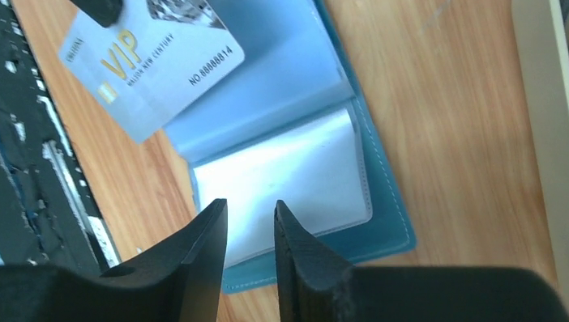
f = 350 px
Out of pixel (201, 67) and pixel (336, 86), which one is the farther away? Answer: Probably pixel (336, 86).
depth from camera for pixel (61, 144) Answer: 9.0 in or so.
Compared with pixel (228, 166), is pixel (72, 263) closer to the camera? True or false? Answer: false
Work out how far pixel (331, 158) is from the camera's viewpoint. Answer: Its depth is about 6.3 in.
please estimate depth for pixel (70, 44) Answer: 5.5 in.
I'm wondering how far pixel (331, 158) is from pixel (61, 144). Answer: About 7.4 in, straight-line.
